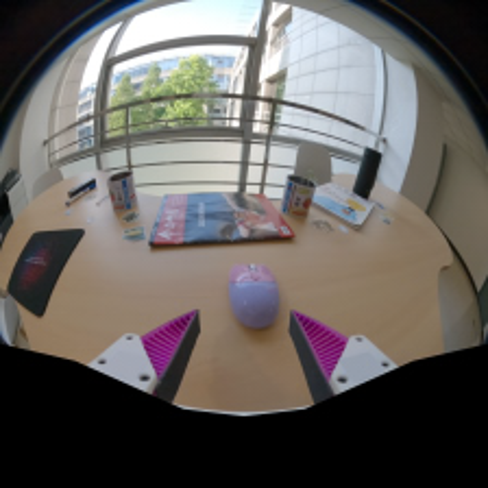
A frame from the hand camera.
1. In pixel coordinates with the origin at the top-left and y increasing downward, which has the larger y value: the small mouse near (253, 290) or the cup near (299, 190)?
The small mouse.
2. Which statement about distance from the camera is false: the small mouse near (253, 290) is nearer or the cup near (299, 190) is nearer?
The cup is nearer.
